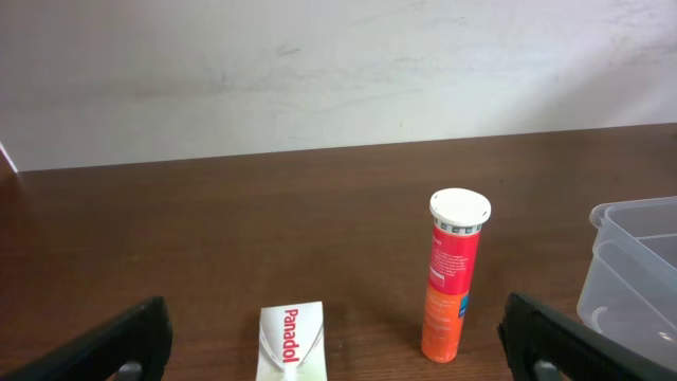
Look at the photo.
For the TCP to aim directly at the white box at <290, 323>, the required in-plane correction is 0.037 meters to the left and 0.134 meters down.
Depth-wise, along the approach, the white box at <290, 323> lies in front of the fingers by 0.120 meters.
From the end effector fingertips to the white cap it is 0.129 meters.
